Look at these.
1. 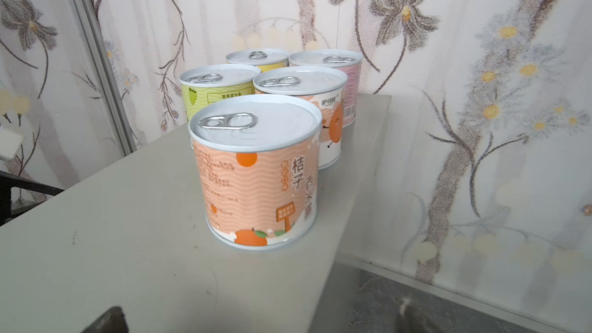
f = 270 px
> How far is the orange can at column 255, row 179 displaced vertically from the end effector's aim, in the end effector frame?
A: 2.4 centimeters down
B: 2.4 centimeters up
B: 2.4 centimeters up
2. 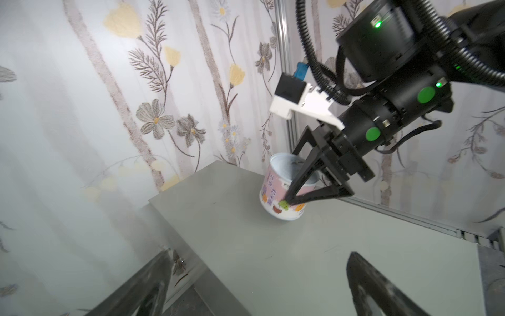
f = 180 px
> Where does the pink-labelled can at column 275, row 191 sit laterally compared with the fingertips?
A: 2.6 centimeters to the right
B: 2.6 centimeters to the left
A: 2.6 centimeters to the right
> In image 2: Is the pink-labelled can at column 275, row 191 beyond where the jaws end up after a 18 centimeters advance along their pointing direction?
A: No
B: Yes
A: No
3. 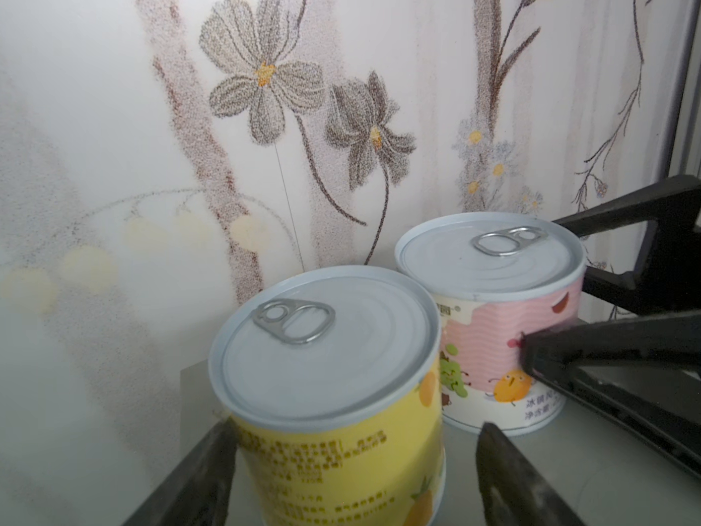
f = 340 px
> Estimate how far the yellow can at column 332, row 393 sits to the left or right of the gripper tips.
0.5 centimeters to the left.
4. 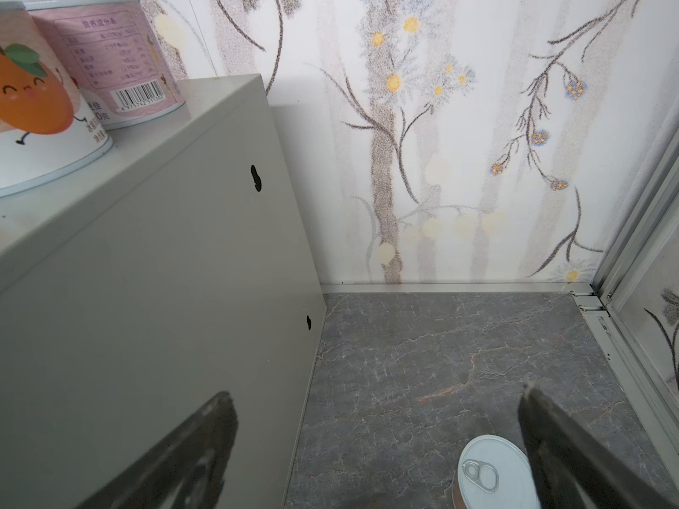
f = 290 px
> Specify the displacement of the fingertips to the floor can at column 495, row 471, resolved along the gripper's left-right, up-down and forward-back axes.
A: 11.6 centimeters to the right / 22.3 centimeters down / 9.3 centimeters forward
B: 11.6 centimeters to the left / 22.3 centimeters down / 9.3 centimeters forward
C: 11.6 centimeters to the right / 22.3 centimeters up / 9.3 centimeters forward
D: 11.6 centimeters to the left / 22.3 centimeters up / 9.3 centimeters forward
A: 11.6 centimeters to the right / 22.3 centimeters down / 9.3 centimeters forward
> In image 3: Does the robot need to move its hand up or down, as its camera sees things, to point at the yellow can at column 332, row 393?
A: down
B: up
B: up
